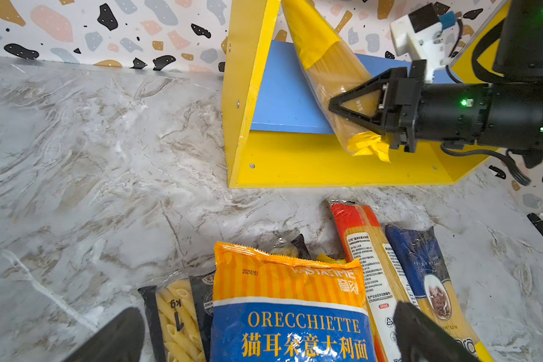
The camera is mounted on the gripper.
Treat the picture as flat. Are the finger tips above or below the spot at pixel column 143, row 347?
above
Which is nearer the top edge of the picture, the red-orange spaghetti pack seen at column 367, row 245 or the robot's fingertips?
the red-orange spaghetti pack seen at column 367, row 245
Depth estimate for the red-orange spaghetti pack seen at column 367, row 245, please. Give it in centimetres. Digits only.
38
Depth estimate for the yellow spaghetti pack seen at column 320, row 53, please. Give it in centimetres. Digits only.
34
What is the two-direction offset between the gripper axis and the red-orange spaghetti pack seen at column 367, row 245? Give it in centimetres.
right 15 and down 16
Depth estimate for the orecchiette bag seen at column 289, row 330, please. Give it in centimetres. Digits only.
23
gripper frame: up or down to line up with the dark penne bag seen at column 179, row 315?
down
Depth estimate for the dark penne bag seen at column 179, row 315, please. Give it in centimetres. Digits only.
27
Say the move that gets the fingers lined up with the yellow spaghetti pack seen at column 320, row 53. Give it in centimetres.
right 7 and up 8
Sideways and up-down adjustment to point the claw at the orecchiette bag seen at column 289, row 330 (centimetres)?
right 2 and down 13
